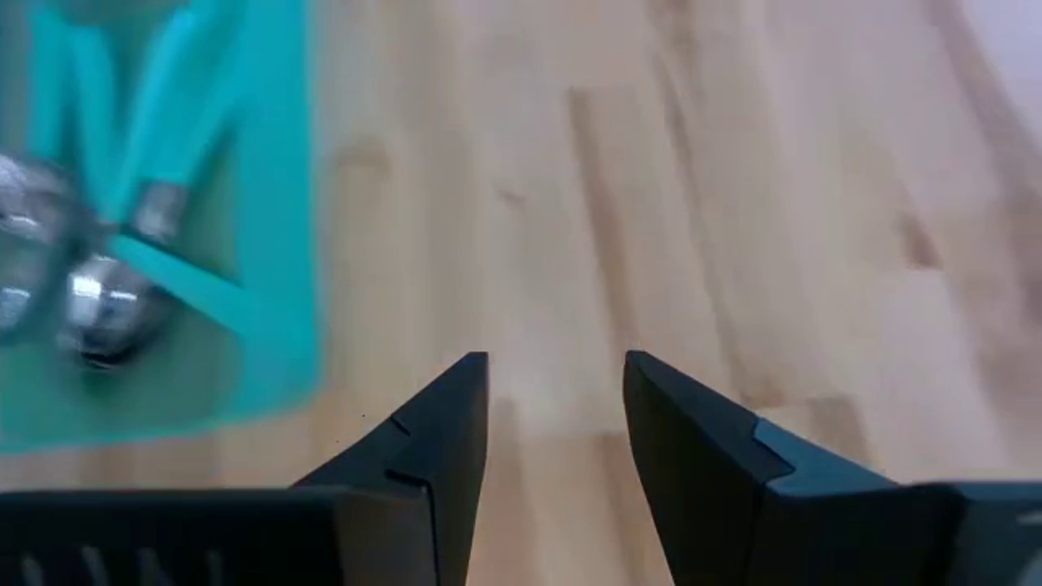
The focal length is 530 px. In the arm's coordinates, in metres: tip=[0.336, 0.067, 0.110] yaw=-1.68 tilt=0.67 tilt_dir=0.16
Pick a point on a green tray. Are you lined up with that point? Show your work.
Green tray: at (267, 194)
Going straight down, the gripper lands at: (603, 416)
Error right in the picture ≈ -0.156 m
Error up in the picture ≈ 0.106 m
Picture right, in the arm's axes = (cos(yaw), sin(yaw)) = (cos(-1.68), sin(-1.68)) = (-0.109, -0.994)
Picture up, in the arm's axes = (-sin(yaw), cos(yaw)) = (0.994, -0.109)
Move = error right · picture right + error up · picture up = -0.156 · (-0.109, -0.994) + 0.106 · (0.994, -0.109) = (0.122, 0.144) m
Goal = tip + move = (0.336, 0.067) + (0.122, 0.144) = (0.458, 0.211) m
Distance to move = √(0.122² + 0.144²) = 0.189 m
Lined up (within 0.02 m)? 0.189 ≥ 0.02, so no
